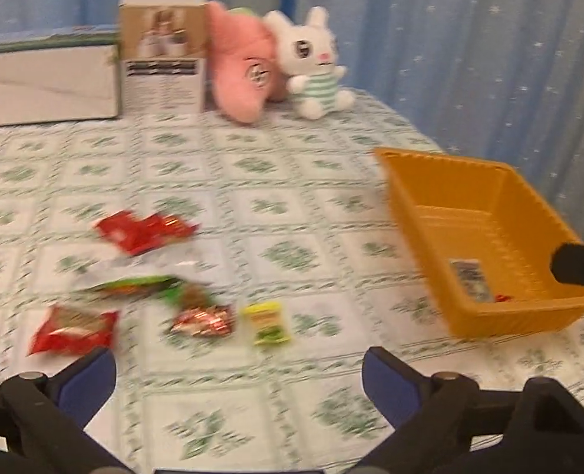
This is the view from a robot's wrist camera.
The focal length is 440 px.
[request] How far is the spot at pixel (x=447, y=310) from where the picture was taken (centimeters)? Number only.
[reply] 36.5
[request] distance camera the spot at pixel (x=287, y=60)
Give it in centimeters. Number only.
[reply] 66.3
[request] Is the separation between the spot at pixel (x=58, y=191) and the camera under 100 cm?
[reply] yes
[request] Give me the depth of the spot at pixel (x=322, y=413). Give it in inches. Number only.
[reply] 11.5
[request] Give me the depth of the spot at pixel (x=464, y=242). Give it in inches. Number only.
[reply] 19.5
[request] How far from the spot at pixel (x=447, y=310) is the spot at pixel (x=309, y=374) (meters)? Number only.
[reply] 0.138
